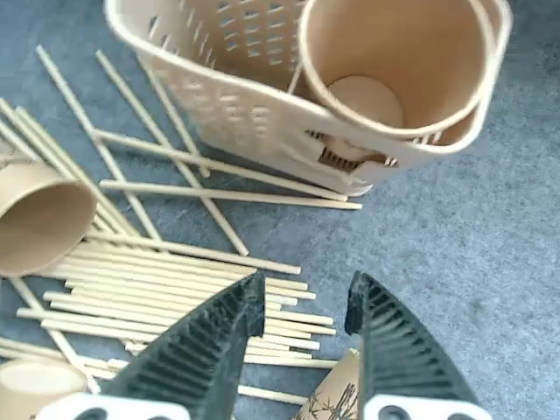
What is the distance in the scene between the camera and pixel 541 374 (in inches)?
11.93

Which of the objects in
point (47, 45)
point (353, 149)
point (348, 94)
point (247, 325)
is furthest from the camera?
point (47, 45)

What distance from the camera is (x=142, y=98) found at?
0.30 meters

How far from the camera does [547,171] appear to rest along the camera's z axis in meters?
0.32

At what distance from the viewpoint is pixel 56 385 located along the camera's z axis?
0.24 m

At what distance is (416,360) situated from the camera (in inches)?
3.52

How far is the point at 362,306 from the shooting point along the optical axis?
0.364 ft

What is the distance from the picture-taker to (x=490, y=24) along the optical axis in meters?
0.16

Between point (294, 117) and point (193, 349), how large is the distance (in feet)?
0.35

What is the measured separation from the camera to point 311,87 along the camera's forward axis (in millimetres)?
148

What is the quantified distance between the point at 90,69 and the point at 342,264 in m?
0.25

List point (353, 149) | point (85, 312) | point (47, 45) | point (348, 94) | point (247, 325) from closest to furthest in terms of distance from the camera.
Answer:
point (247, 325)
point (353, 149)
point (348, 94)
point (85, 312)
point (47, 45)

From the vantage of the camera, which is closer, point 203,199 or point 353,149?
point 353,149

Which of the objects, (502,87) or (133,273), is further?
(502,87)

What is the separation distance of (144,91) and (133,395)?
0.896 feet

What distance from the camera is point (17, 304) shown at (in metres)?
0.28

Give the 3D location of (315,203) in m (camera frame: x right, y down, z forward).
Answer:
(0.019, -0.005, 0.300)

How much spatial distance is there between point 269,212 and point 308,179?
0.04 metres

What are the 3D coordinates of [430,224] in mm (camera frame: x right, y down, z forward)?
(110, 11, 309)

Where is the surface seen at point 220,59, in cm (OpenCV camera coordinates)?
(-5.0, -10.9, 28.5)

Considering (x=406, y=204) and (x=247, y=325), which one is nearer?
(x=247, y=325)

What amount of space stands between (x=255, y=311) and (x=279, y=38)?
19.2cm
